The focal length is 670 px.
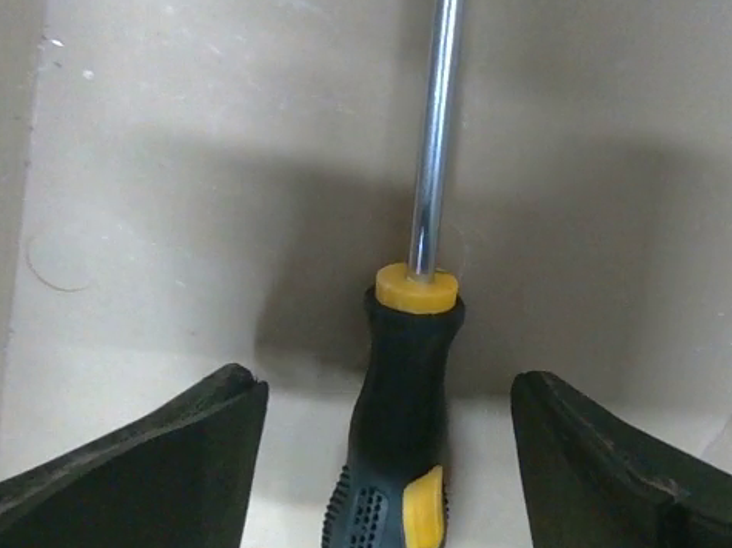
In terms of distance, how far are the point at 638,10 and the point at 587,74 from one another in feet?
0.042

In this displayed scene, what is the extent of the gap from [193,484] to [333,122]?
6.7 cm

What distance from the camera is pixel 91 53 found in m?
0.123

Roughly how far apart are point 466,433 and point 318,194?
66mm

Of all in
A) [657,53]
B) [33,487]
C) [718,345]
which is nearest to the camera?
[33,487]

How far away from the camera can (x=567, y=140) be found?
12.1 cm

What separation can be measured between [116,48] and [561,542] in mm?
113

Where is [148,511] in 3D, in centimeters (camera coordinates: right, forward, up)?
(-2.5, 7.9, -2.8)

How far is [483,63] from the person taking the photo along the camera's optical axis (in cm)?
11.6

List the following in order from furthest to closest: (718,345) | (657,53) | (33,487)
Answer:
(718,345), (657,53), (33,487)

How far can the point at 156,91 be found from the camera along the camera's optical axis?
12.5 centimetres

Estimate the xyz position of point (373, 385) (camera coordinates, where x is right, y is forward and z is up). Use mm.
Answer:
(2, 134, -22)

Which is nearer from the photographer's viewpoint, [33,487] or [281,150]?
[33,487]

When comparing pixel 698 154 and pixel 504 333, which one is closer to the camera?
pixel 698 154

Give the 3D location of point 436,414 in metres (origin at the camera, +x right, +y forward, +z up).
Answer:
(0.015, 0.137, -0.029)

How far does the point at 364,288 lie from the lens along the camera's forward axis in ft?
0.460

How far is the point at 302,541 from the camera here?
17.4 centimetres

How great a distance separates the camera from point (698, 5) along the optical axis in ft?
0.357

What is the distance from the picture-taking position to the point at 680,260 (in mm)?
130

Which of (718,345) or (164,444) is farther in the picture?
(718,345)

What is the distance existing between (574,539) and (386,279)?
0.058 m

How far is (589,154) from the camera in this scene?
0.122m
